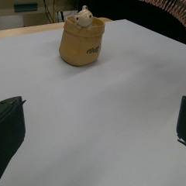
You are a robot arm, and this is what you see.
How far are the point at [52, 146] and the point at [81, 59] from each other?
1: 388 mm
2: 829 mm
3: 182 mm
3
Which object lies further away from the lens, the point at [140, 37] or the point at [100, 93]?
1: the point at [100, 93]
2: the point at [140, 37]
2
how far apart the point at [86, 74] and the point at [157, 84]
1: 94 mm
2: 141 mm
2
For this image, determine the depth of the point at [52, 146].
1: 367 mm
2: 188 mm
2
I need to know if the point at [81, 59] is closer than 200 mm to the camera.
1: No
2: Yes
1
